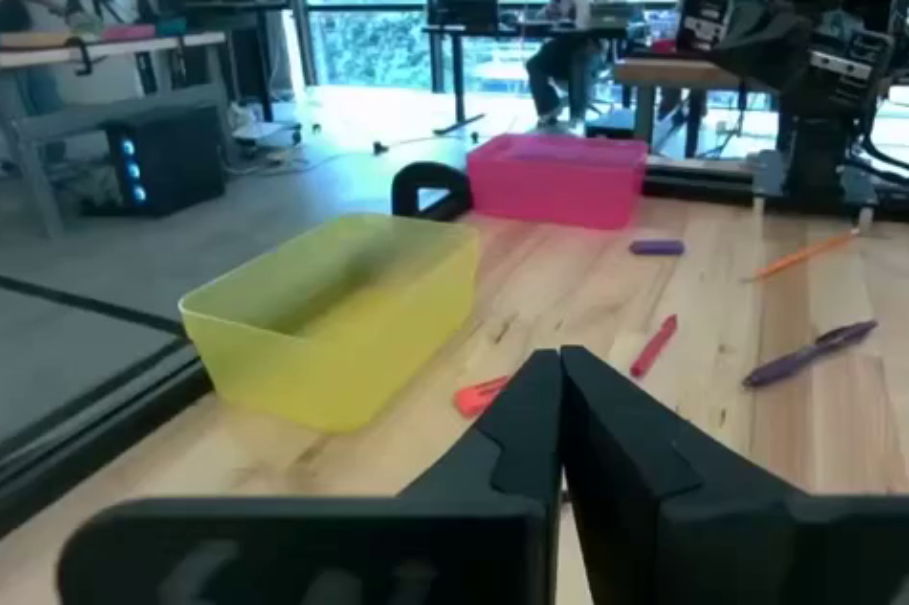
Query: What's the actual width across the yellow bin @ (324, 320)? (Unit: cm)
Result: Approximately 19.3 centimeters
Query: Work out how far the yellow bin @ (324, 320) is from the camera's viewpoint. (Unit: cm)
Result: Approximately 47.5 centimeters
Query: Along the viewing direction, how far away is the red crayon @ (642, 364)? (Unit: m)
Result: Approximately 0.415 meters
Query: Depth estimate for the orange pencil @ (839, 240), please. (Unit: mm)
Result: Approximately 604 millimeters
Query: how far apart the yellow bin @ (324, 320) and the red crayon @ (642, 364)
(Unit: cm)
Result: Approximately 23.8 centimeters
